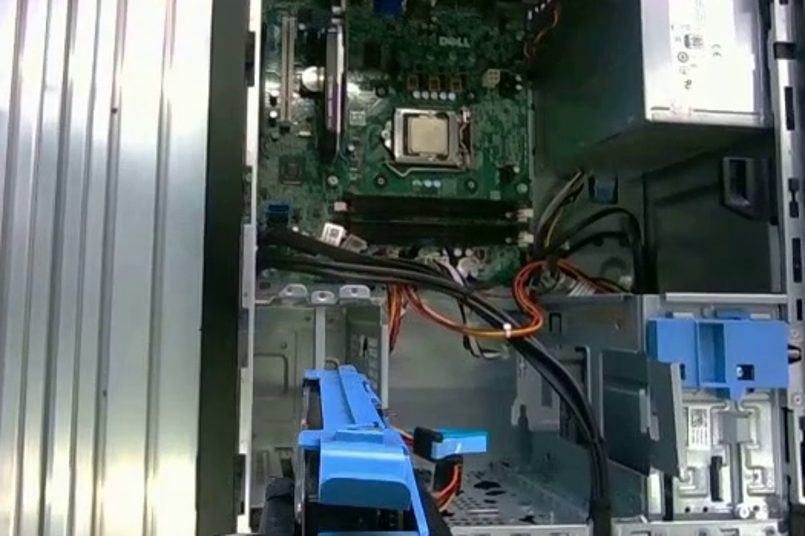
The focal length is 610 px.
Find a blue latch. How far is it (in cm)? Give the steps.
Pixel: (729, 352)
Endpoints: (717, 314), (717, 391)
Apparent span = 391 - 314 = 77 px
True span: about 4.3 cm
Depth = focal length * true span / apparent span = 610 * 4.3 / 77 = 34.1 cm
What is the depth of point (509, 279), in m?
0.491
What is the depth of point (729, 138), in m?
0.389
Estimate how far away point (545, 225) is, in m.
0.490
